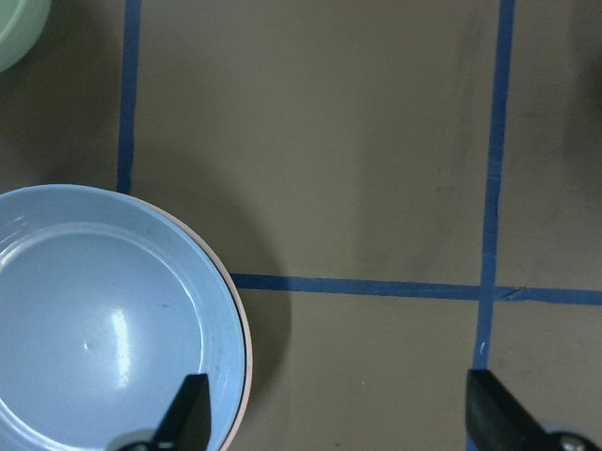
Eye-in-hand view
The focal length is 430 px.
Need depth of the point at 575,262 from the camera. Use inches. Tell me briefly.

Looks like 11.4 in.

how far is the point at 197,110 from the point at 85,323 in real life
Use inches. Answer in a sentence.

My estimate is 6.2 in.

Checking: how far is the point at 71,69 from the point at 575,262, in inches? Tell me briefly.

About 14.0 in, straight-line.

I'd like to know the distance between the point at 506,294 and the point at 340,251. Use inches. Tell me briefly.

About 4.5 in apart.

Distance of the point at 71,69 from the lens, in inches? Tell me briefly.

About 11.1 in.

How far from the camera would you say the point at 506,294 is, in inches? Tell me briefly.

Approximately 11.4 in.

